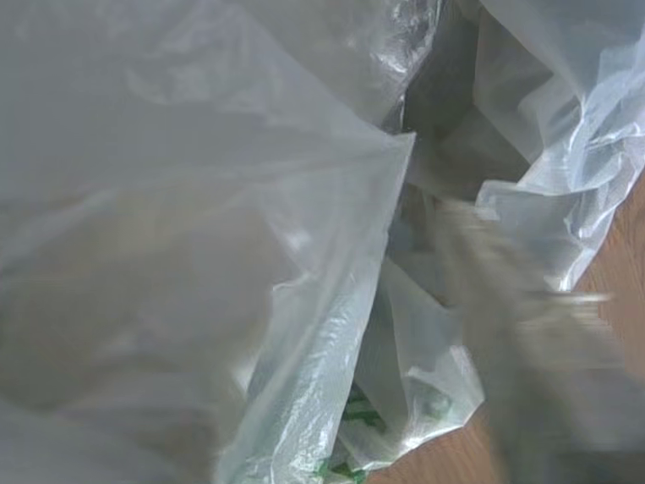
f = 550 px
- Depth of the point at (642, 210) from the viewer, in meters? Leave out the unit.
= 0.627
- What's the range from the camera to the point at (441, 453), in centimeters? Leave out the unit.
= 71.5
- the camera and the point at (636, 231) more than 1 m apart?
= nope
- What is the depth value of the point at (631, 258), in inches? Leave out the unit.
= 25.8
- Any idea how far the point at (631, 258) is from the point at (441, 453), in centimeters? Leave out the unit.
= 32.2
